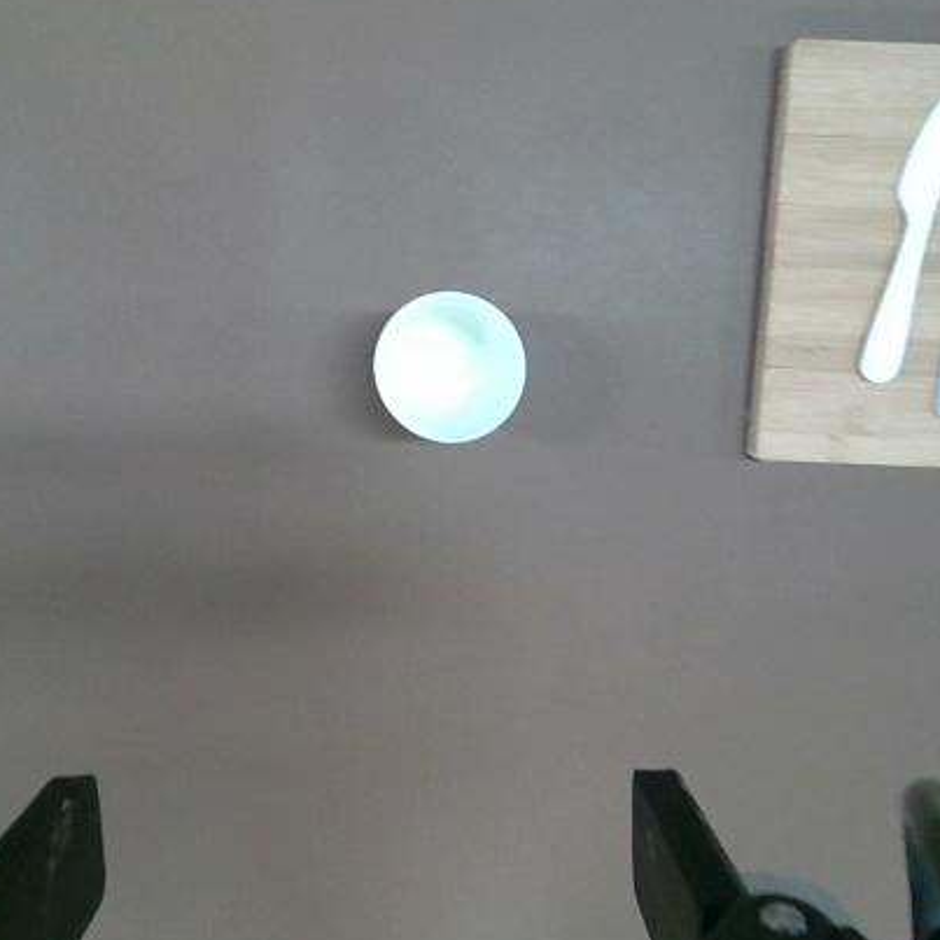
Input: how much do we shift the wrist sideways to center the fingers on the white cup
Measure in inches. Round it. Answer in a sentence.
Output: Taken left-right from the claw, the white cup is located 1 inch right.
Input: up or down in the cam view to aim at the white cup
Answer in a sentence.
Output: Aiming the end effector at the white cup requires, in the camera image, a move up.
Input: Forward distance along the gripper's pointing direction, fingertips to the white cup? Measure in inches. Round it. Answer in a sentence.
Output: The white cup lies ahead of the gripper tips, along the gripper axis, by 14 inches.
